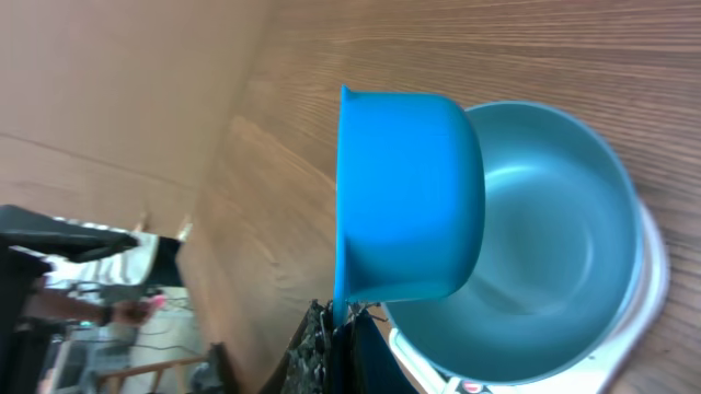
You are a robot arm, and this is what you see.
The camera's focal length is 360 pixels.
the blue scoop at 410,176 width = 4.1 cm
the blue scoop at 410,176 estimated length = 6.2 cm
the blue scoop at 410,176 or the smooth round blue bowl at 537,308 farther away = the smooth round blue bowl
